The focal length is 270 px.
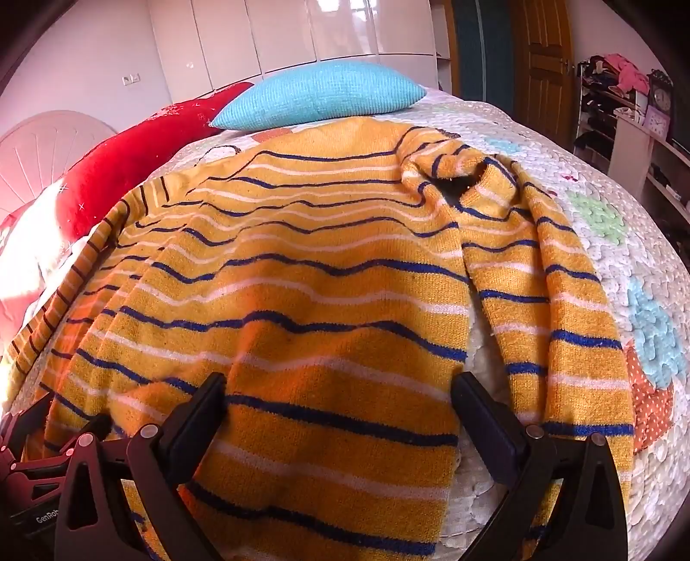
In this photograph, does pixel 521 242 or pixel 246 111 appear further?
pixel 246 111

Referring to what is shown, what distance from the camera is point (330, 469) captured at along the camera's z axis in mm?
78

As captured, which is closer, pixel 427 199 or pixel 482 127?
pixel 427 199

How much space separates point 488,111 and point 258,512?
0.731 metres

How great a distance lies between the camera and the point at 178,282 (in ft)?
0.554

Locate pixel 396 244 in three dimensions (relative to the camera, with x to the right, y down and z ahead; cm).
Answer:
(3.2, -3.1, 15.1)

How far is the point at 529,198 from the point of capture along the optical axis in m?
0.155

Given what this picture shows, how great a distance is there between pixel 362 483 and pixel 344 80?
566 millimetres

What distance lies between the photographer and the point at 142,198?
0.303 m

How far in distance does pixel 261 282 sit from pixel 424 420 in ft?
0.351

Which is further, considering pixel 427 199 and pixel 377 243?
pixel 427 199

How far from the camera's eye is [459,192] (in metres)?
0.177

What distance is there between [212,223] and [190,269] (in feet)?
0.181

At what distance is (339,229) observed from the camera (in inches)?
6.86

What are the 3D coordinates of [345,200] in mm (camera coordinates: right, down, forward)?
(4, -81, 212)

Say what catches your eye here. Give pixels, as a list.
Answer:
- wooden door [543, 64]
- quilted patchwork cover [604, 215]

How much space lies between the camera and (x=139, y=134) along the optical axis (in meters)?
0.448

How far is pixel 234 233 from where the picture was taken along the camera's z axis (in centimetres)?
20.4
